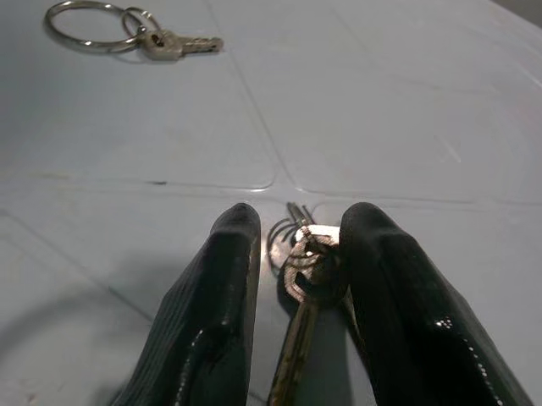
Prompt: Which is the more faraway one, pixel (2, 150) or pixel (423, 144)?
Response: Pixel (423, 144)

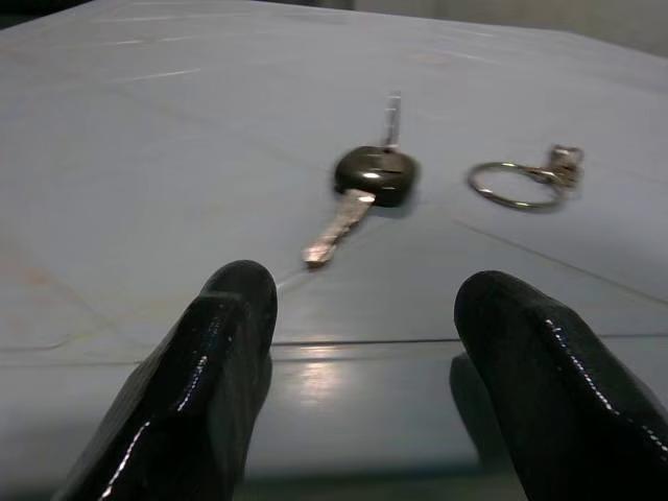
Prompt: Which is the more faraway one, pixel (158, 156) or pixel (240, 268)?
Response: Pixel (158, 156)

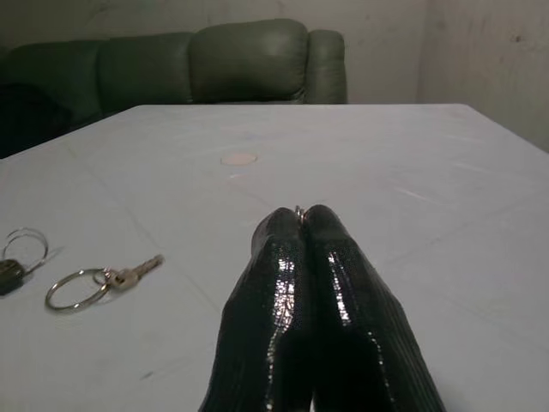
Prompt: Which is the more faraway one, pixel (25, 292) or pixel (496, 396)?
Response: Pixel (25, 292)

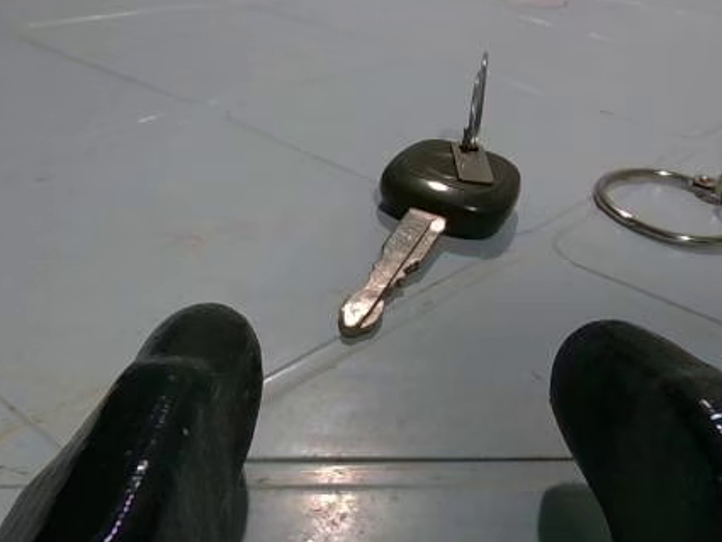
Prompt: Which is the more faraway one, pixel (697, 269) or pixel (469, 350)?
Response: Pixel (697, 269)

